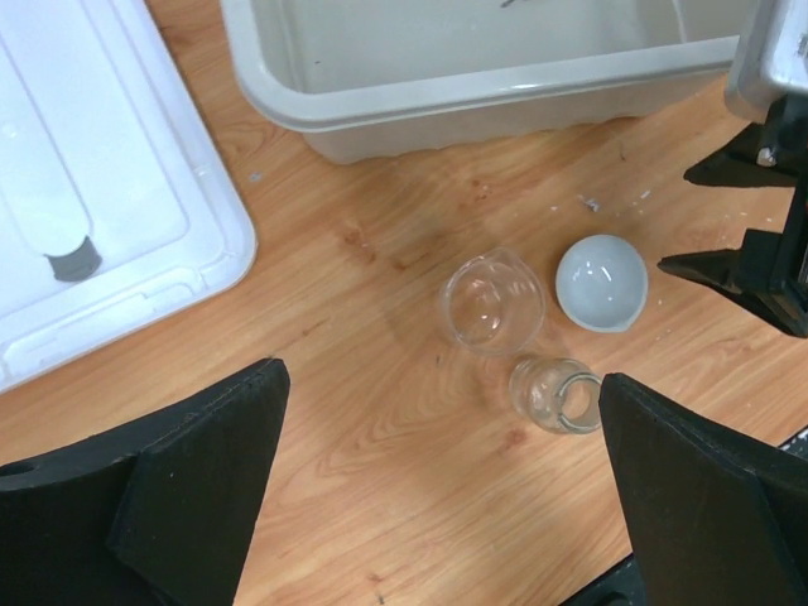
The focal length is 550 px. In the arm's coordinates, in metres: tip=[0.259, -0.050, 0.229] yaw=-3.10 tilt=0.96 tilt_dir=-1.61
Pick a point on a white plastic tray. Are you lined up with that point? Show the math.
White plastic tray: at (61, 160)
Going straight down, the gripper lands at: (407, 362)
Offset right in the image ≈ -0.223 m
Offset up in the image ≈ 0.123 m
Image right, in the arm's axes = (cos(yaw), sin(yaw)) = (cos(-3.10), sin(-3.10)) = (-0.999, -0.042)
Image up, in the arm's axes = (-sin(yaw), cos(yaw)) = (0.042, -0.999)
Move = offset right · image right + offset up · image up = -0.223 · (-0.999, -0.042) + 0.123 · (0.042, -0.999) = (0.228, -0.114) m
New position = tip + move = (0.259, -0.050) + (0.228, -0.114) = (0.487, -0.164) m
Distance to move = √(0.228² + (-0.114)²) = 0.255 m
Lined up (within 0.02 m)? 0.255 ≥ 0.02, so no
